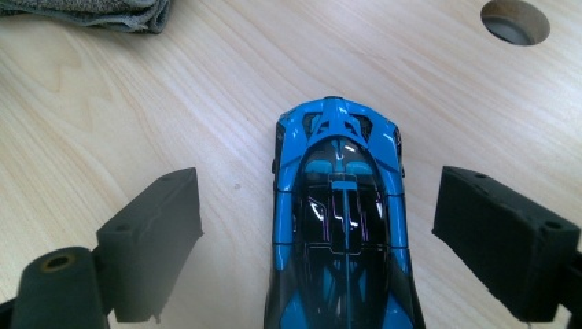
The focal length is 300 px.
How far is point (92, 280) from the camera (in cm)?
5.3
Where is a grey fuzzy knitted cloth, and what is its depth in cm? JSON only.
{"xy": [122, 15], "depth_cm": 19.4}
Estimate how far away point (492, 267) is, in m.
0.07
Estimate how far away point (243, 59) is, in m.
0.21
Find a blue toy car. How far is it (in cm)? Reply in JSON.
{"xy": [342, 287], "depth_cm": 12.1}
